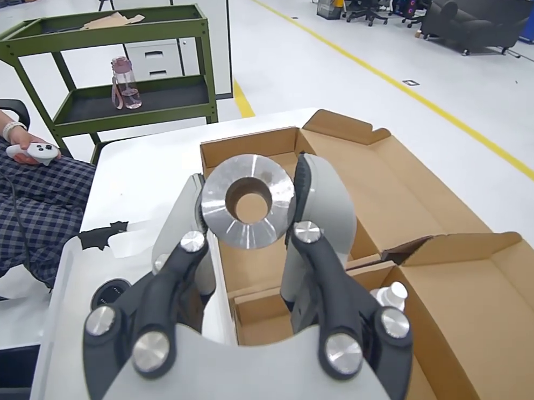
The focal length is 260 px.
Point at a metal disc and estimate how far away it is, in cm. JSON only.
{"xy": [242, 175], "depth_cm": 10.7}
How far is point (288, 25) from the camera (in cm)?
384.0
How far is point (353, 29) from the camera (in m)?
3.731
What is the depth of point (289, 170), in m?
0.544
